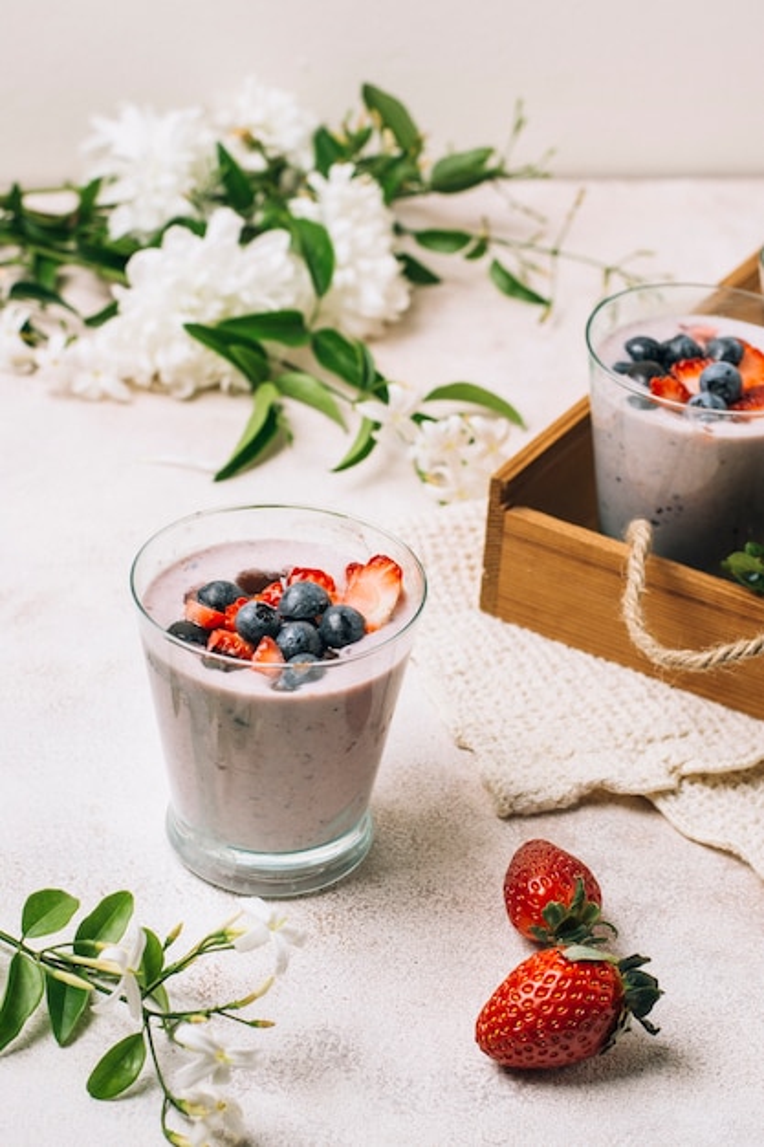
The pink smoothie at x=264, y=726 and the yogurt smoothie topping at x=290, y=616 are 0.033 m apart.
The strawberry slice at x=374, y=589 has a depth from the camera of 0.676 m.
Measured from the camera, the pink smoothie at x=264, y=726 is 0.649 m away.
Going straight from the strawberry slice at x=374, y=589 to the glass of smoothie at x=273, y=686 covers 0.051 m.
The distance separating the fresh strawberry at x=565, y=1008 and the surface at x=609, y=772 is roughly 0.132 m.
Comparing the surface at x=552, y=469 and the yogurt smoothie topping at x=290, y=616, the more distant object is the surface at x=552, y=469.
